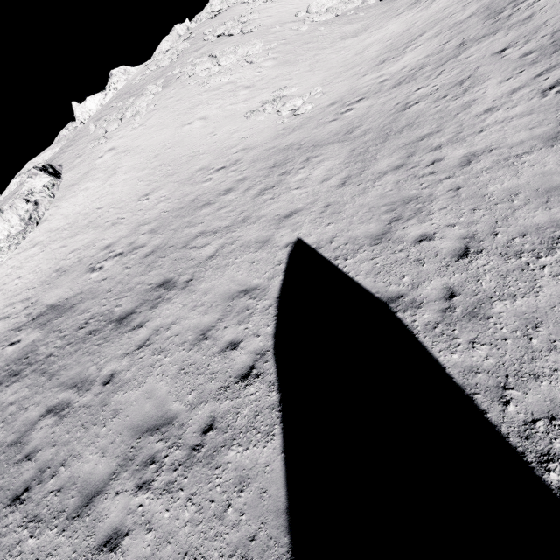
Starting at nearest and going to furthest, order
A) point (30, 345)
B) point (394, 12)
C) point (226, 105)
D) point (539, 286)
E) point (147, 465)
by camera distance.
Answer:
point (539, 286) < point (147, 465) < point (30, 345) < point (226, 105) < point (394, 12)

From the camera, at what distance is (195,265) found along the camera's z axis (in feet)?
36.2

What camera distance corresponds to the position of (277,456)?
16.4 ft

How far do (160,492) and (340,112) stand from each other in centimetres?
1826

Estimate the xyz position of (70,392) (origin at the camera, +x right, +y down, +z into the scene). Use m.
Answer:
(-6.33, 3.39, 8.45)

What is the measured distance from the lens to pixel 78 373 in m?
8.97

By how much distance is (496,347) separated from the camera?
4926 mm

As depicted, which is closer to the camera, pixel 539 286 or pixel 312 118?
pixel 539 286

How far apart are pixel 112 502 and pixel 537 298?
907 centimetres

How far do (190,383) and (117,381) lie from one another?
8.68 feet

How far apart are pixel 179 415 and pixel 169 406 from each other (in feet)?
1.51

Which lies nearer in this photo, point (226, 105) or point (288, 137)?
point (288, 137)

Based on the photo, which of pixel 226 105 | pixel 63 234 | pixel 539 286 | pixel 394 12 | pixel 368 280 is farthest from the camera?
pixel 394 12

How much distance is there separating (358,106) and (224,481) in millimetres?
17905

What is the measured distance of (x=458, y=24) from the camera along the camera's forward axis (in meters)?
16.9

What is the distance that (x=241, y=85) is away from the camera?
23531 mm

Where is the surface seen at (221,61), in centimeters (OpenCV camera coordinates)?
(-543, -2037, 2612)

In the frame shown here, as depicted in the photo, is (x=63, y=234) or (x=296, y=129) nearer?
(x=296, y=129)

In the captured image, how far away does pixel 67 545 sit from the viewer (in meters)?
5.20

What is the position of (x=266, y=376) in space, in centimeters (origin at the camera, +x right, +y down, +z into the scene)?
(-31, 218, 630)

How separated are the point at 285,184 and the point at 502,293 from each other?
32.3ft

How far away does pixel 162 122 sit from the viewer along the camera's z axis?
24.0m

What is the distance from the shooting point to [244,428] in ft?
18.4
